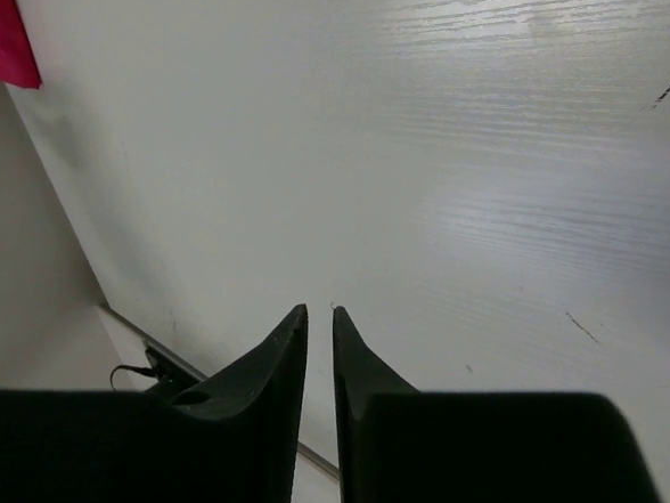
am i right that pixel (659, 285) is further from camera than pixel (389, 219)
A) Yes B) No
B
Which is closer to where the photo was taken from, pixel (94, 202) or pixel (245, 59)?
A) pixel (94, 202) B) pixel (245, 59)
B
Which one is more in the foreground, pixel (417, 6) or pixel (195, 251)?
A) pixel (417, 6) B) pixel (195, 251)
A
I need to know: is pixel (564, 329) over 0.1 meters from the camera?
A) No B) Yes
B
